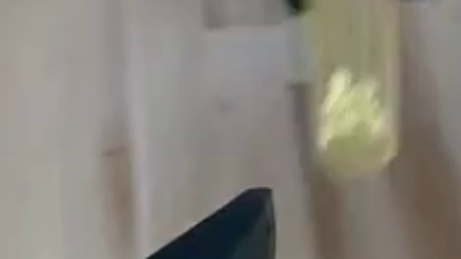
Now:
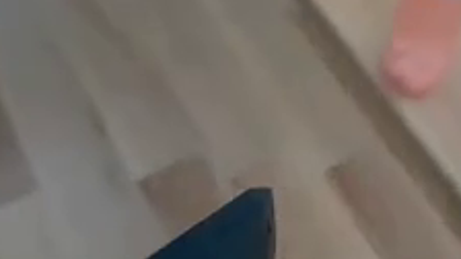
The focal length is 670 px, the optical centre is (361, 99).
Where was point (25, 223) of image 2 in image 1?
out of view
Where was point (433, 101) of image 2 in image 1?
out of view
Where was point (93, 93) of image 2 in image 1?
out of view
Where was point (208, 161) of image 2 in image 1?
out of view
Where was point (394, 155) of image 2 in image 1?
out of view
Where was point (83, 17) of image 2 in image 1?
out of view
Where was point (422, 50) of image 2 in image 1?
out of view
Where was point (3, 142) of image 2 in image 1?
out of view
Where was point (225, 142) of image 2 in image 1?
out of view
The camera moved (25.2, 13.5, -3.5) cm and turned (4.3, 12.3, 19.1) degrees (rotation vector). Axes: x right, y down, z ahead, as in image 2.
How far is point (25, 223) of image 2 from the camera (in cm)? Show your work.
In image 1: out of view, so can't triangulate
Estimated depth ≈ 33.6 cm
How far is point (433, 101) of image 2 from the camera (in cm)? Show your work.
In image 1: out of view, so can't triangulate
Estimated depth ≈ 23.8 cm
